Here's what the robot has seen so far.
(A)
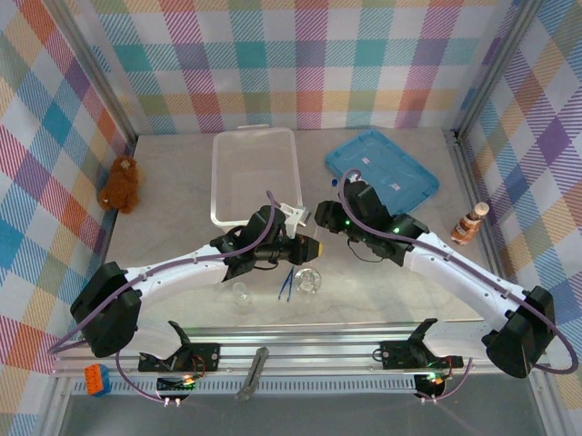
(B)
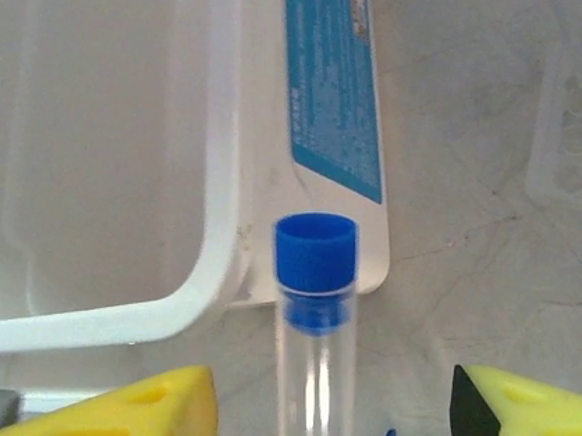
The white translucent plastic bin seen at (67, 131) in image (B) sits 37.9 cm from the camera.
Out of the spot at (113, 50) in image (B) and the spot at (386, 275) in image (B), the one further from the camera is the spot at (113, 50) in image (B).
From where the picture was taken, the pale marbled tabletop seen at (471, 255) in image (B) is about 29.3 cm away.
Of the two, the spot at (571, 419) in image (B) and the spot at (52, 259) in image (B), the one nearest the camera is the spot at (571, 419) in image (B).
